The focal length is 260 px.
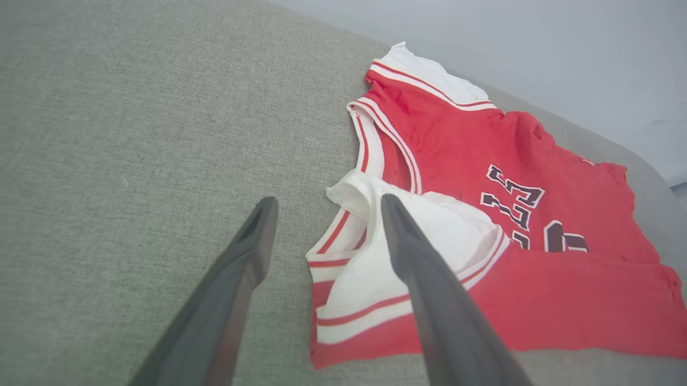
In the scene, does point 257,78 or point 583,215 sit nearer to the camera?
point 257,78

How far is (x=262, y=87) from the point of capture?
226 millimetres

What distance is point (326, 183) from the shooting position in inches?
7.88

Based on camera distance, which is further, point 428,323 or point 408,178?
point 408,178

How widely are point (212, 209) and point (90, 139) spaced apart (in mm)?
91

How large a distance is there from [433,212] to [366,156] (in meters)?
0.071

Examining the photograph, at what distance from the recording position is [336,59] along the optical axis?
0.284m

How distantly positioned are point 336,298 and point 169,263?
9.5 cm

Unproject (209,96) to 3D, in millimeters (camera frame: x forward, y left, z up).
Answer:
(204, 104, 69)

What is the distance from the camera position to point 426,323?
0.065m

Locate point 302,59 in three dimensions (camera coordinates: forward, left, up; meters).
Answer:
(0.264, 0.040, 0.126)

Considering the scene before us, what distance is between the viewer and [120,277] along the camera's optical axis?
0.134m

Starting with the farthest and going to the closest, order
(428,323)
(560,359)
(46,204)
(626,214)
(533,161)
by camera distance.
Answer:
(626,214) → (533,161) → (560,359) → (46,204) → (428,323)

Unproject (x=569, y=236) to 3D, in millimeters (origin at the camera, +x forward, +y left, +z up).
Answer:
(262, -234, -54)

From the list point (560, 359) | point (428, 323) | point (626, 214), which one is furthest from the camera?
point (626, 214)

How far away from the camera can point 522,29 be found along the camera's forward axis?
46.2cm

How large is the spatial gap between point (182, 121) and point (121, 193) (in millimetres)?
63

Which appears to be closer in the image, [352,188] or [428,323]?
[428,323]

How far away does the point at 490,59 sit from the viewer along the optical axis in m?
0.516

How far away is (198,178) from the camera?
17.0 cm

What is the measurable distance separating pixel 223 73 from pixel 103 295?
0.178 meters

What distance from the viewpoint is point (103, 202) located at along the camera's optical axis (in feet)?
0.483

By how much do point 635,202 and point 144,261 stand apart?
57.2 centimetres
